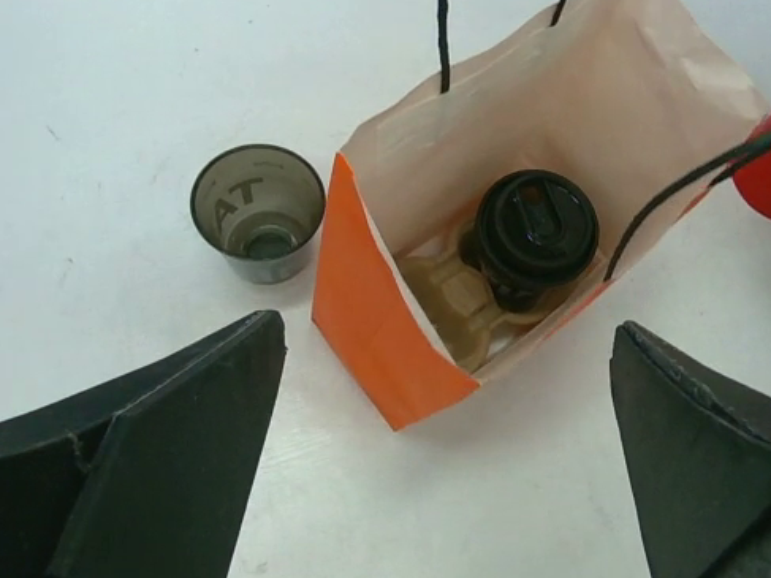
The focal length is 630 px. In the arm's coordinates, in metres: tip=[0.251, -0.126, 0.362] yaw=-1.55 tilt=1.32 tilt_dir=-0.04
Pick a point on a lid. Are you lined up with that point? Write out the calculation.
Lid: pixel (537, 224)
Going straight down, the gripper lands at: (359, 471)
Error right in the image ≈ 0.101 m
Error up in the image ≈ 0.154 m
Image right, in the arm's axes = (cos(yaw), sin(yaw)) = (cos(-1.55), sin(-1.55)) = (0.021, -1.000)
Image up, in the arm's axes = (-sin(yaw), cos(yaw)) = (1.000, 0.021)
Move = error right × image right + error up × image up = 0.101 × (0.021, -1.000) + 0.154 × (1.000, 0.021) = (0.156, -0.098) m
Goal = tip + move = (0.251, -0.126) + (0.156, -0.098) = (0.407, -0.224) m
Length of the move = √(0.156² + (-0.098)²) = 0.184 m
Lined up (within 0.02 m)? 0.184 ≥ 0.02, so no
